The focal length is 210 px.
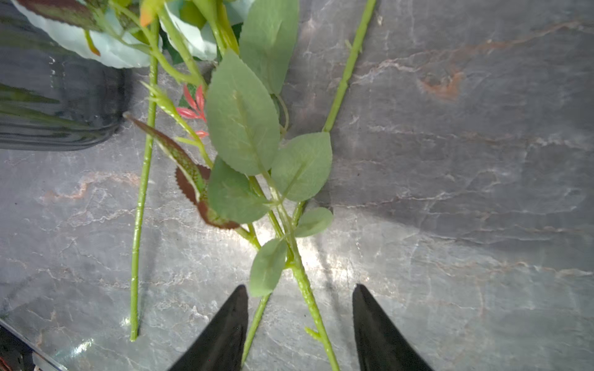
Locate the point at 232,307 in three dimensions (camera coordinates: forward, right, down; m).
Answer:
(0.077, -0.024, 0.044)

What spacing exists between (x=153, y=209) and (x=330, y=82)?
0.585ft

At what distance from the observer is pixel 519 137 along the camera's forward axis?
0.10m

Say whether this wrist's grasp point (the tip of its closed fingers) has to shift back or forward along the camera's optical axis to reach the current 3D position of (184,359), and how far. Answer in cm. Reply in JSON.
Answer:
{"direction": "back", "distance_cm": 3.8}

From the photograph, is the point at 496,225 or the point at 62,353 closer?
the point at 496,225

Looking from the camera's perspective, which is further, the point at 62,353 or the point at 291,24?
the point at 62,353

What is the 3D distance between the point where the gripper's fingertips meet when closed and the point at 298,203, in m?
0.06

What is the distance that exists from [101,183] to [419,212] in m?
0.27

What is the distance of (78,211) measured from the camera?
22.1 centimetres

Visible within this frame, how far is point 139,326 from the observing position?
22.3cm

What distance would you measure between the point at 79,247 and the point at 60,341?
0.538ft

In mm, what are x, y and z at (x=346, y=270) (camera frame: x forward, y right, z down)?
(140, 33, 56)

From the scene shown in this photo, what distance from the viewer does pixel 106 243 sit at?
0.706ft

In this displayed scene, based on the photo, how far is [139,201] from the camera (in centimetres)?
18.5

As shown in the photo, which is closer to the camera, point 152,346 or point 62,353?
point 152,346

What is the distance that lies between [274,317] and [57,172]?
0.27 metres

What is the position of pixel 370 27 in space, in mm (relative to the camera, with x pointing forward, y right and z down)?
(112, 39, -77)

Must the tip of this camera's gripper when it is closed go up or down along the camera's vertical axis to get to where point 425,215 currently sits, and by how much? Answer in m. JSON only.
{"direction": "up", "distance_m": 0.033}

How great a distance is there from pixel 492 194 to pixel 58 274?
1.421 ft

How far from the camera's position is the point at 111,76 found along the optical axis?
0.16 metres

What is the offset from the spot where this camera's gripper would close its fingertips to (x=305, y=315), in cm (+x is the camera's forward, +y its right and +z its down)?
(6.1, 0.5, 4.3)

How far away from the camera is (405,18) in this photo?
107mm

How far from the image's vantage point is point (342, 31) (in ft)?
0.38

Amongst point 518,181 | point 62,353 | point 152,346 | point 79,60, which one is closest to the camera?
point 518,181

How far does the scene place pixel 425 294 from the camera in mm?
128

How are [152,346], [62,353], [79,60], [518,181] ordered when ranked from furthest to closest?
[62,353], [152,346], [79,60], [518,181]

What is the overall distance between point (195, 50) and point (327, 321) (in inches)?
7.46
